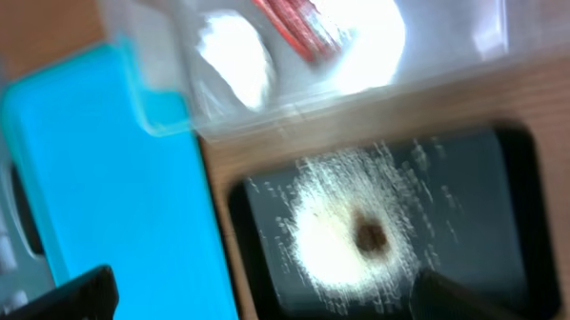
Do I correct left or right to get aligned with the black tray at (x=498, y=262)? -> Right
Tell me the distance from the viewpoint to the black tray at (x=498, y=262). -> 11.3 inches
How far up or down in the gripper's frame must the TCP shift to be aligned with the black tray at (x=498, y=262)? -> Down: 5.0 inches
